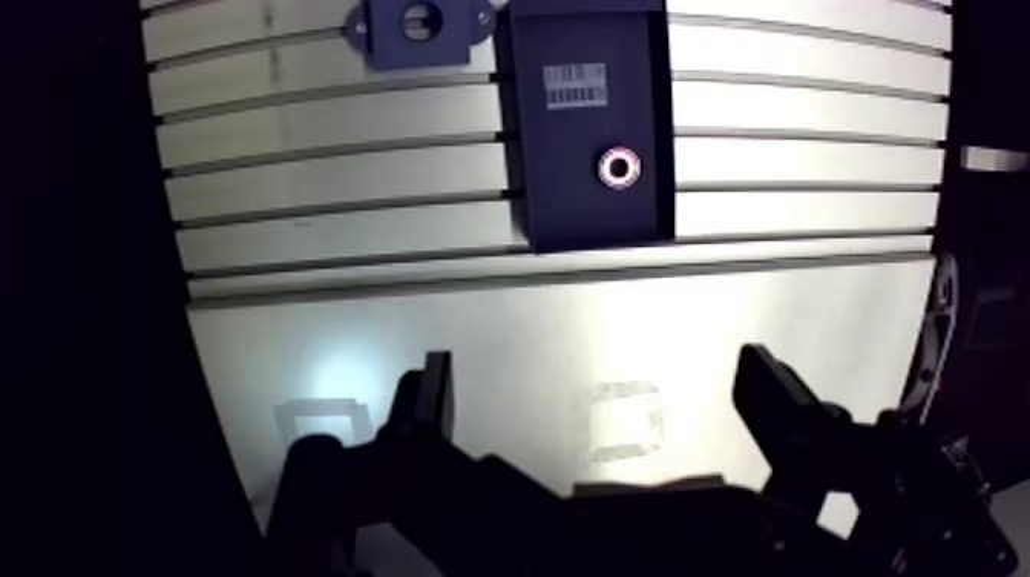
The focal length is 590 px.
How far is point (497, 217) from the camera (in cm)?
50.4
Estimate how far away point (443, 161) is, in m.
0.483
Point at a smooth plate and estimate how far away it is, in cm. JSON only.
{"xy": [459, 330], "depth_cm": 53.3}
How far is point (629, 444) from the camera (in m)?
0.596
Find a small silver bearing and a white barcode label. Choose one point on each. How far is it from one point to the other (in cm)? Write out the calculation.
Small silver bearing: at (619, 168), depth: about 48.2 cm
White barcode label: at (575, 86), depth: about 45.5 cm
Difference in the image plane: about 7.4 cm
Depth difference = 48.2 - 45.5 = 2.7 cm
Total distance = sqrt(difference in the image plane^2 + depth difference^2) = sqrt(7.4^2 + 2.7^2) = 7.9 cm
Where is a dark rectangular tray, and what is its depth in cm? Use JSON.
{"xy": [590, 207], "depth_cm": 49.6}
